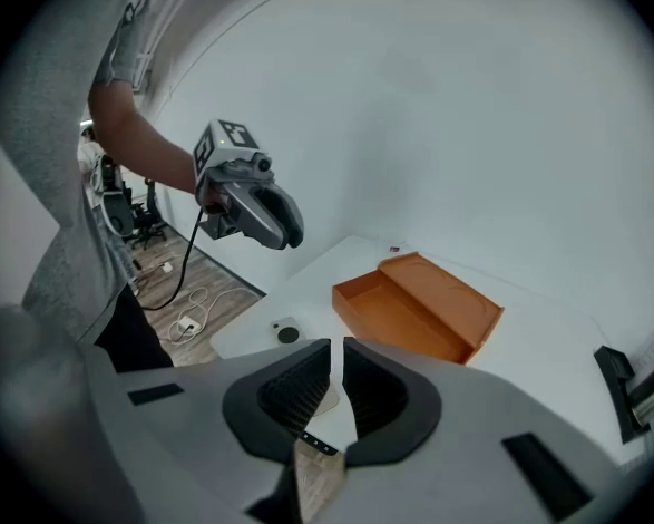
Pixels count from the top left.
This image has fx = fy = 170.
1. Quick one: depth of the surface at (377, 157)?
approximately 51.6 centimeters
2. does the surface at (357, 175) exceed 20 centimeters in distance from the camera
Write 1 for yes and 0 for no.
1
3. what is distance of the surface at (380, 268) to the camera
approximately 35.2 centimeters
